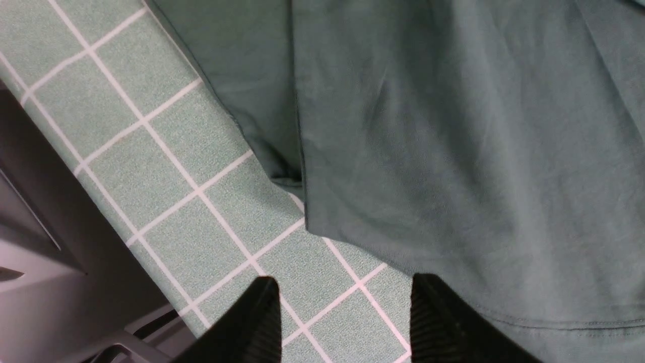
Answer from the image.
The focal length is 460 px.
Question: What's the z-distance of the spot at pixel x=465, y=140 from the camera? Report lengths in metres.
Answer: 0.259 m.

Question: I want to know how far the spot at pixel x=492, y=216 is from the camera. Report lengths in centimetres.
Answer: 26.3 cm.

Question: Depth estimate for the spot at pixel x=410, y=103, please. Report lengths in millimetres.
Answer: 261 mm.

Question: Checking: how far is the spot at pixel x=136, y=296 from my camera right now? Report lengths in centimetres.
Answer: 53.4 cm.

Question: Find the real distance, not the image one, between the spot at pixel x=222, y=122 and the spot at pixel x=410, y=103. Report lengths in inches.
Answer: 4.2 in.

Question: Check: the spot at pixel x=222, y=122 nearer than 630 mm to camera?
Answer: Yes.

